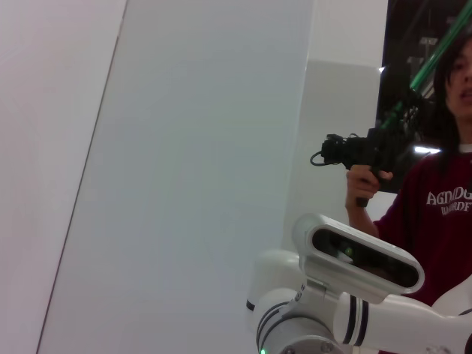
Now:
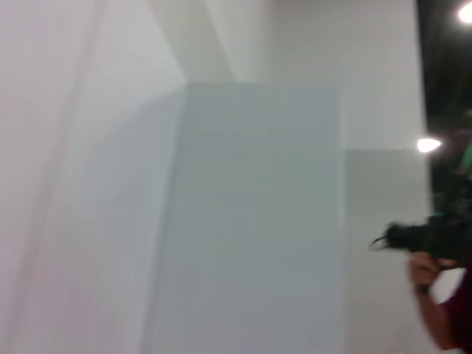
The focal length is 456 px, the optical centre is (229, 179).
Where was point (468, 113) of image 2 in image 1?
[422, 41]
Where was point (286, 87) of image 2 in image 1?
out of view
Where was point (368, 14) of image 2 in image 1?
out of view
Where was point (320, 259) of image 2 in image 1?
[275, 163]
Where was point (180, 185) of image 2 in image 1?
[128, 68]
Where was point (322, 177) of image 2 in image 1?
[288, 76]
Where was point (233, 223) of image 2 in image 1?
[186, 116]
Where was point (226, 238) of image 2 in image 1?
[176, 132]
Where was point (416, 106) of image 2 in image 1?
[381, 22]
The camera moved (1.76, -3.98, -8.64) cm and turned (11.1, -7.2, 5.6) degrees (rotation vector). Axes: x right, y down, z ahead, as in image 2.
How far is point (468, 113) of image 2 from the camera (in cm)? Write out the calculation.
Match in image 1: (422, 41)
Lens distortion: small
With the camera's turn undone = (422, 41) rotated by (-11.1, 7.2, -5.6) degrees = (473, 107)
Shift in y = 107 − 113 = -6 px, too small to triangulate
Depth ≈ 458.6 cm
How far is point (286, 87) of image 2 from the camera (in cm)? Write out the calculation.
Match in image 1: out of view, so can't triangulate
Depth ≈ 113.9 cm
